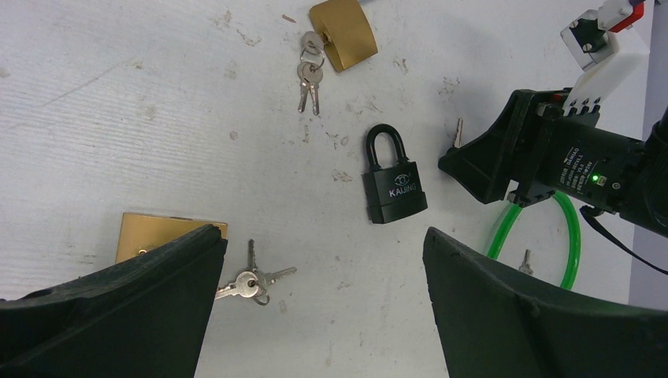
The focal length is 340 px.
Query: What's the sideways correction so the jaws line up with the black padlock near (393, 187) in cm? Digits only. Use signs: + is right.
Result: 6
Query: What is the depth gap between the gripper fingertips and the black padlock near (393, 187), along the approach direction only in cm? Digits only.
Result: 12
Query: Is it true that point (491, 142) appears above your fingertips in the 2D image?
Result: yes
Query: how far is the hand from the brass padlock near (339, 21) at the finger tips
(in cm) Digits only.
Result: 21
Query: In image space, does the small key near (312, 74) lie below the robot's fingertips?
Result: no
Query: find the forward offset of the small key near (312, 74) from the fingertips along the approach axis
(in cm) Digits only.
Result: 18
